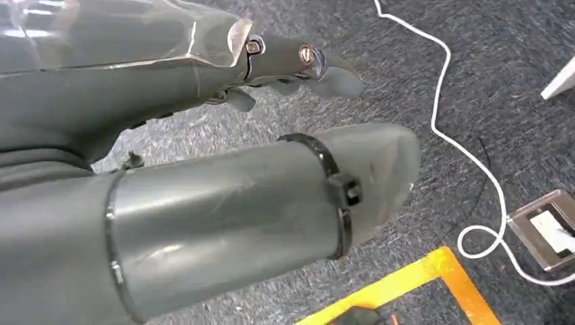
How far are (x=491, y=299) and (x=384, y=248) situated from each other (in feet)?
0.700

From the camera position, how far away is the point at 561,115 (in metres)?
0.594

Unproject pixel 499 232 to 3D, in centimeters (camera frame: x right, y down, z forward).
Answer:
(41.8, 13.5, 57.2)

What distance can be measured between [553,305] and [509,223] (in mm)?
156

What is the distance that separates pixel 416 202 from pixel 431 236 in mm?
75

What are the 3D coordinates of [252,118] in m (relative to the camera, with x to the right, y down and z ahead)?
(-0.093, -0.125, 0.797)

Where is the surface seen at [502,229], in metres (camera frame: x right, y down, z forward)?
(0.420, 0.127, 0.567)

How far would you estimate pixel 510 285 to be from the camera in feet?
1.829

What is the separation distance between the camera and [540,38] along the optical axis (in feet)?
2.094

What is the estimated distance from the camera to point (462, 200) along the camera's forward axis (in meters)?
0.610

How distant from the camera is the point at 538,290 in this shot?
545 mm

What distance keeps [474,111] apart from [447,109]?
5.4 cm

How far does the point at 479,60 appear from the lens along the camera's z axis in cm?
66.2

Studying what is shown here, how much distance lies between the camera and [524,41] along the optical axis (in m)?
0.645

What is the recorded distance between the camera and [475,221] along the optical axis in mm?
595

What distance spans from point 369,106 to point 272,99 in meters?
0.256

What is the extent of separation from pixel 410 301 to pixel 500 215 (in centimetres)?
25.2

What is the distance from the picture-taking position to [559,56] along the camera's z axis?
62.0cm

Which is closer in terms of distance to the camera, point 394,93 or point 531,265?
point 531,265
